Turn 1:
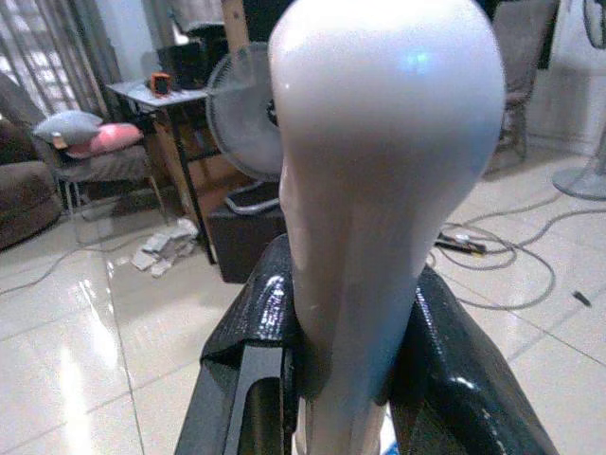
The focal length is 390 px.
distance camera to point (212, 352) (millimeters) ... 60
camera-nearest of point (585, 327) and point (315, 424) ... point (315, 424)
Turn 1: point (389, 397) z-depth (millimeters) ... 73
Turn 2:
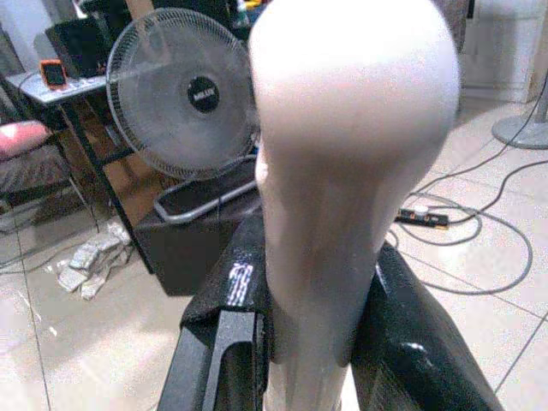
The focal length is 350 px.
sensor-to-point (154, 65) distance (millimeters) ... 829
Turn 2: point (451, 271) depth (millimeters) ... 1014
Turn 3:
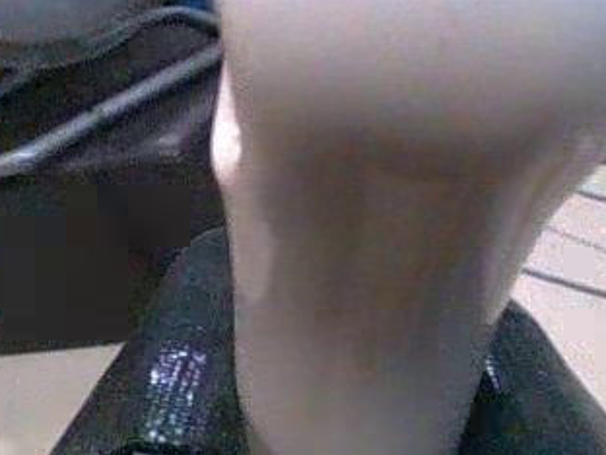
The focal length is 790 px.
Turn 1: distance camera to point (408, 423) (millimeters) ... 61
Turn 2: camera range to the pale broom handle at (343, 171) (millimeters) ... 55
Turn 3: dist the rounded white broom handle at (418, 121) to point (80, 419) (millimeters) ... 35
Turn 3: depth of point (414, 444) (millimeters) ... 61
